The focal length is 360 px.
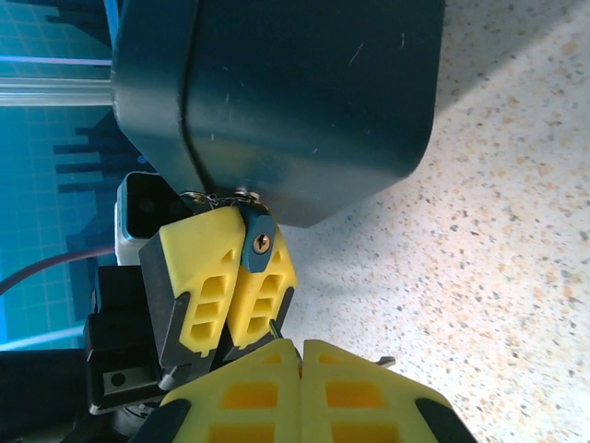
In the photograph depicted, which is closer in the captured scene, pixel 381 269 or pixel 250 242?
pixel 250 242

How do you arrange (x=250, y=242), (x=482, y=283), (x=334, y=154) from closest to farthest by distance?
(x=334, y=154) → (x=250, y=242) → (x=482, y=283)

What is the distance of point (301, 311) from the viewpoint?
0.378 meters

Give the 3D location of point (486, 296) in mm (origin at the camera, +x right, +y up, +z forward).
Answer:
(87, -33, 164)

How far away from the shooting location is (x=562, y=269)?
0.131 metres

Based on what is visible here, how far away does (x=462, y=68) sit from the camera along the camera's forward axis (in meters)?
0.159

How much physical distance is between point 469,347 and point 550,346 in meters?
0.042

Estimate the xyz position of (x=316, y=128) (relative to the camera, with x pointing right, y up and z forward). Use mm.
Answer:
(5, 23, 87)

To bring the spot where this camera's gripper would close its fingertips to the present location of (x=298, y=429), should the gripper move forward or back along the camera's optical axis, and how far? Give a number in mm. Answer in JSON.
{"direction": "back", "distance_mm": 36}

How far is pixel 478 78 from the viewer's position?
0.152m

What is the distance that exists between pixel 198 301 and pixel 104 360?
2.52 inches

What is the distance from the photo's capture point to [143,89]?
0.270ft

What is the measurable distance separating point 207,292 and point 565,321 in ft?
0.450

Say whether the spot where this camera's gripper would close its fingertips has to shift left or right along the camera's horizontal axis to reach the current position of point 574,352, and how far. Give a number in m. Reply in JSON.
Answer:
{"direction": "right", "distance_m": 0.101}

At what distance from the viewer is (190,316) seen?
146mm

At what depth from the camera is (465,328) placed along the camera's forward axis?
17.7 cm

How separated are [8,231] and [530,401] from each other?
865 millimetres

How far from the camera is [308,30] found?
8.5 centimetres

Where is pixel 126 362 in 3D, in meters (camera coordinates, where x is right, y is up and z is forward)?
(-0.081, -0.065, 0.171)

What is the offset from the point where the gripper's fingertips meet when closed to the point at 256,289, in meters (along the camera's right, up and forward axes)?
(-0.019, 0.007, 0.065)

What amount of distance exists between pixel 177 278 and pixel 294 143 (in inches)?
3.12

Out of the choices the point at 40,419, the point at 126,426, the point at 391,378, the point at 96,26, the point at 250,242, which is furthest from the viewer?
the point at 96,26

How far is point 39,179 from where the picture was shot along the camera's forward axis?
73.7 centimetres

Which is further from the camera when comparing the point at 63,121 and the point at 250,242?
the point at 63,121

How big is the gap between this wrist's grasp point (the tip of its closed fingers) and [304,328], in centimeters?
29.5

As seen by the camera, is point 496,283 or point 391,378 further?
point 496,283

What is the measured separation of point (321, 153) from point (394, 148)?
0.061 feet
